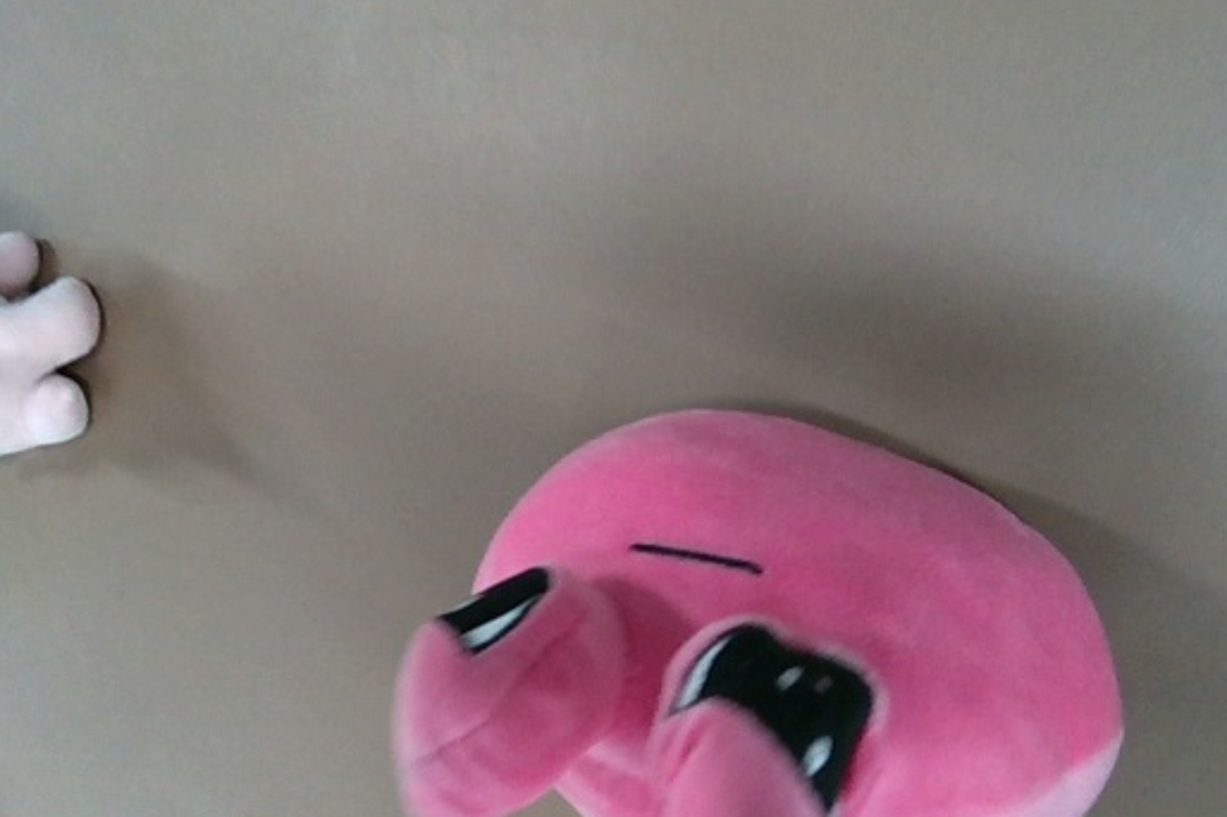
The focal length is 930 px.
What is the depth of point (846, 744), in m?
0.16
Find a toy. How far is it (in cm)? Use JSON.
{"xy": [891, 627], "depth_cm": 18.5}
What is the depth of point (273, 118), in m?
0.42
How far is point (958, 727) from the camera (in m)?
0.19
